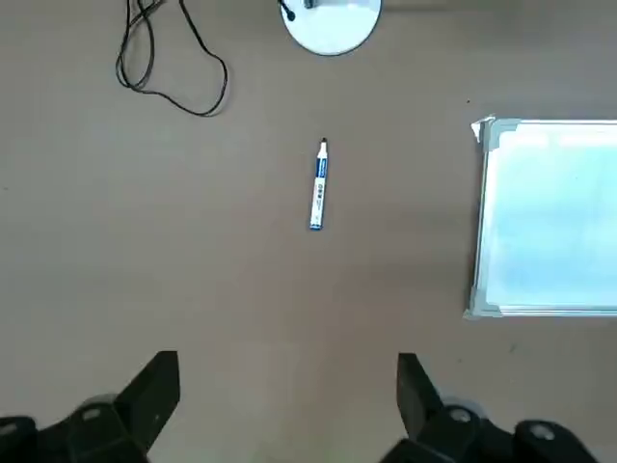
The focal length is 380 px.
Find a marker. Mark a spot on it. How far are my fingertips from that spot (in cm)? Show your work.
Where the fingertips would meet: pixel (290, 358), depth ≈ 15.6 cm
Marker: pixel (322, 156), depth ≈ 55.1 cm
Forward = object depth − fingertip depth = 55.1 − 15.6 = 39.5 cm
Right of the fingertips ≈ 2.6 cm
Down from the fingertips ≈ -16.8 cm
Total distance = √(forward² + right² + down²) = √(39.5² + 2.6² + (-16.8)²) = 43.0 cm
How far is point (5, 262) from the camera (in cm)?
59.6
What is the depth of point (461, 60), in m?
0.529
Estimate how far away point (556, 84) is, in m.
0.530
